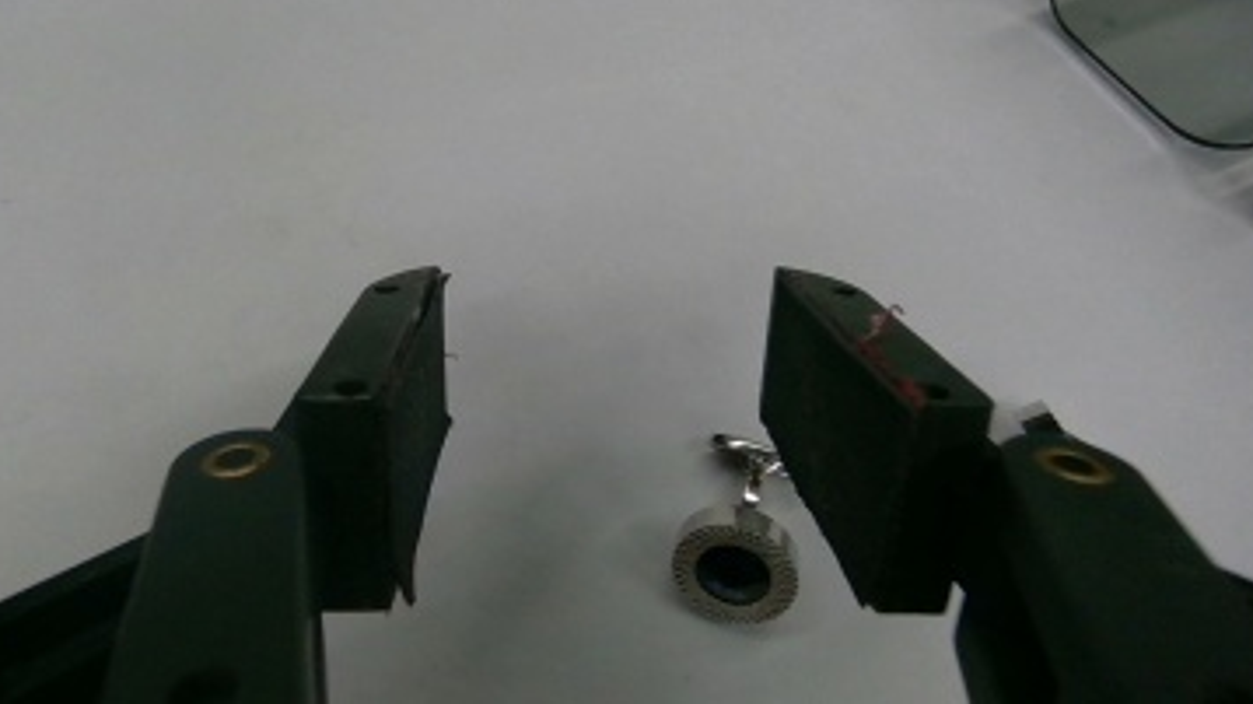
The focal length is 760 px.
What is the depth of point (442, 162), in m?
0.160
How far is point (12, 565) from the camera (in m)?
0.121
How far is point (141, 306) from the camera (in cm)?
14.4
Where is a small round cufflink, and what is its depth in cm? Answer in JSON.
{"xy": [733, 565], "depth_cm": 11.4}
